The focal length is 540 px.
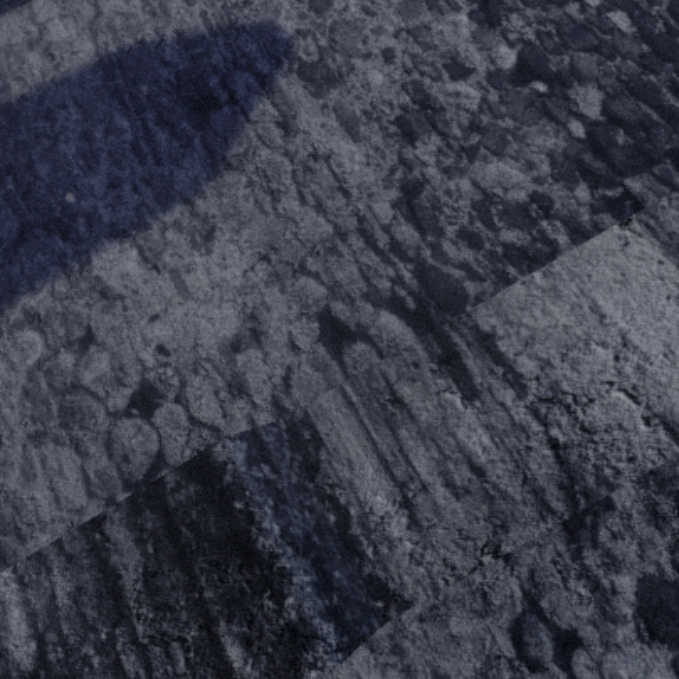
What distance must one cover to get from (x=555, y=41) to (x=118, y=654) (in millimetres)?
3460

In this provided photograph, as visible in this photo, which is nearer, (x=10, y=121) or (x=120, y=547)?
(x=120, y=547)

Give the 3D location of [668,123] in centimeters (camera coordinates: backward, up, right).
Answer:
(-278, 114, 173)

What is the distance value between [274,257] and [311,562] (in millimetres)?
1856

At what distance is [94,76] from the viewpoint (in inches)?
134

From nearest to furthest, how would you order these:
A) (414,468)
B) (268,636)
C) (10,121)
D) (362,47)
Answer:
1. (268,636)
2. (414,468)
3. (362,47)
4. (10,121)

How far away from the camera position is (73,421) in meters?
2.85

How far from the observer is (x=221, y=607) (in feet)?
4.37

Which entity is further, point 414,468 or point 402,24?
point 402,24

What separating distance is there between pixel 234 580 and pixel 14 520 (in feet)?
6.57

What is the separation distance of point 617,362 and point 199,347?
203 centimetres

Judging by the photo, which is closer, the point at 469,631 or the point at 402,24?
the point at 469,631

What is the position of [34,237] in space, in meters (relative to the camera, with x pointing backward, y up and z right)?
(-3.17, 0.60, -1.79)

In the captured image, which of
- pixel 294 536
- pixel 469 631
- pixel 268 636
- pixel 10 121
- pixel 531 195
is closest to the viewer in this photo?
pixel 268 636

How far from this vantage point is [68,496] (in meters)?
2.75

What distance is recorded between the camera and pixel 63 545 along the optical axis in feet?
4.75

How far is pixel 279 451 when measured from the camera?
152 centimetres

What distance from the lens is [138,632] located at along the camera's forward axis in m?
1.35

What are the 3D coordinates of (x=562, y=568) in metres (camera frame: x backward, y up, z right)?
(-2.35, -0.99, 0.97)

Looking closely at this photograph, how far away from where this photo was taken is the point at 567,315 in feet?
5.05

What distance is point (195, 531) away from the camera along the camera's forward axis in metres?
1.39

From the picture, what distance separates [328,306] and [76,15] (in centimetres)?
274

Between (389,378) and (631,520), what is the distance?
1.53 metres
